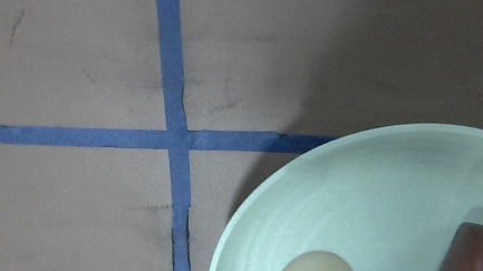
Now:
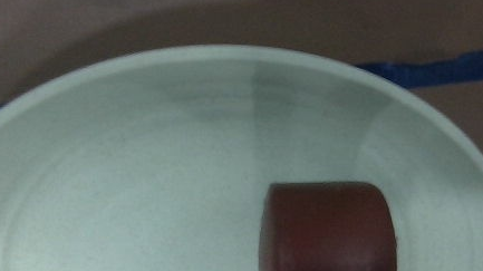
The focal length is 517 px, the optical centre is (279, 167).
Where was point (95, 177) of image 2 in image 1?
[342, 187]
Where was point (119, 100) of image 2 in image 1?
[383, 144]
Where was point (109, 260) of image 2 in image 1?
[329, 243]
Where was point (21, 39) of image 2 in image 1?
[330, 98]
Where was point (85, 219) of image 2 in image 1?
[325, 212]
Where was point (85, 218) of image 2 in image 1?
[325, 212]
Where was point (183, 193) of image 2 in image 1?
[391, 208]
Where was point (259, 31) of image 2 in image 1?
[470, 116]
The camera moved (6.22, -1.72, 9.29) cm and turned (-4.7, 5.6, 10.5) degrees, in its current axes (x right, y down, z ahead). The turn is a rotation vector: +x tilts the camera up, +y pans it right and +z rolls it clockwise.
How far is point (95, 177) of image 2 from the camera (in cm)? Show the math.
Same point in image 1: (342, 187)
Lens distortion: small
Corrected for the turn = (342, 187) rotated by (4.7, -5.6, -10.5) degrees = (290, 138)
Disparity in x = 290 - 95 = 195 px
Pixels from centre = 290 - 279 = 11 px
Depth = (focal length * move right - pixels from centre * move ahead) / disparity = (517 * 6.22 - 11 * 9.29) / 195 = (3215.74 - 102.19) / 195 = 3113.55 / 195 = 16.0 cm
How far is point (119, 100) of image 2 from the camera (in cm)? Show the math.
Same point in image 1: (383, 144)
Lens distortion: small
Corrected for the turn = (383, 144) rotated by (4.7, -5.6, -10.5) degrees = (322, 88)
Disparity in x = 322 - 119 = 203 px
Pixels from centre = 322 - 279 = 43 px
Depth = (focal length * move right - pixels from centre * move ahead) / disparity = (517 * 6.22 - 43 * 9.29) / 203 = (3215.74 - 399.47) / 203 = 2816.27 / 203 = 13.9 cm
